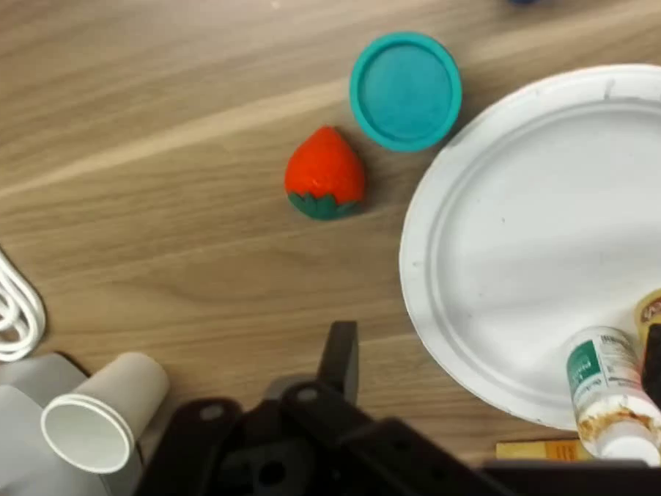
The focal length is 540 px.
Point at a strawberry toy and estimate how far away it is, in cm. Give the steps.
Pixel: (326, 172)
Edges: (299, 145), (350, 213)
Apparent size = √((350 − 299)² + (213 − 145)²) = 85 px
Real size ≈ 4.5 cm
Distance = focal length × real size ÷ apparent size = 540 × 4.5 ÷ 85 = 28.6 cm
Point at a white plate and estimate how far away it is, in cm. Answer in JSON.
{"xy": [590, 183], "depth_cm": 29.3}
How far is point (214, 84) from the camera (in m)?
0.306
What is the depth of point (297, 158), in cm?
28.3
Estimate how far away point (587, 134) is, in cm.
27.6
